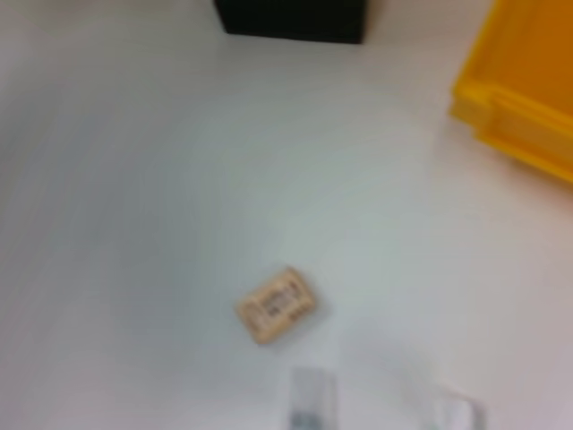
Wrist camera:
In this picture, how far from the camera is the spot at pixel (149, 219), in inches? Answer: 10.3 inches
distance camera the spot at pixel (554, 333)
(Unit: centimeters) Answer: 23.3 centimeters
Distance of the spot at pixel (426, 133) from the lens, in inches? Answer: 10.1 inches
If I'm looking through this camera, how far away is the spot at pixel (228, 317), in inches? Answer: 9.8 inches
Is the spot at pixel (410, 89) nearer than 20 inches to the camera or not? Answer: yes
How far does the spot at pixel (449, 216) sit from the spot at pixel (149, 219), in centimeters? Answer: 14.2 centimeters
